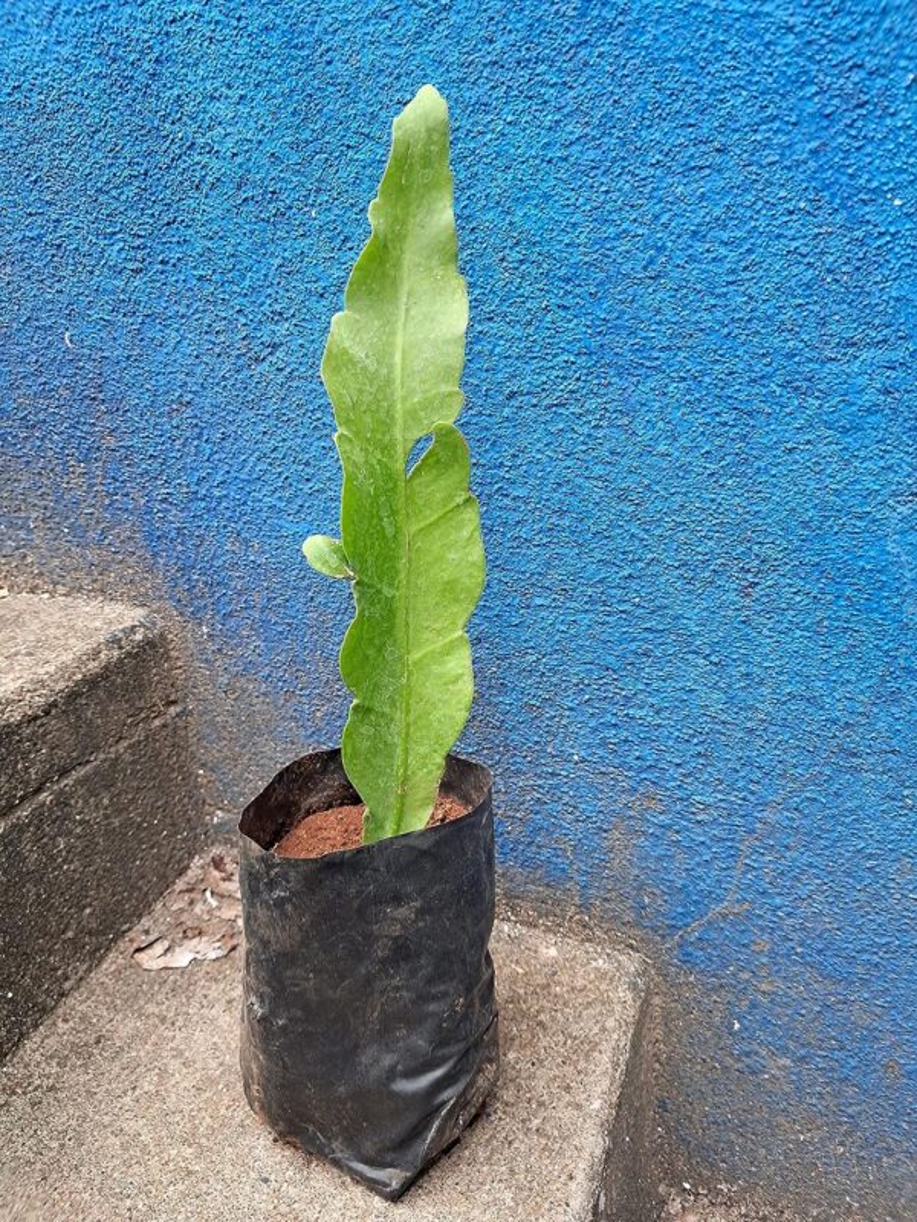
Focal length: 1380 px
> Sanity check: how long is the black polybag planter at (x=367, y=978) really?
It's 18.5 centimeters long.
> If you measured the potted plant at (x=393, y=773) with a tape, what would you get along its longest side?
That's around 44.6 centimeters.
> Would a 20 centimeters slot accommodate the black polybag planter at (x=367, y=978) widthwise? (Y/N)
Y.
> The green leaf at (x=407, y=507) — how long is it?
It's about 29.5 centimeters long.
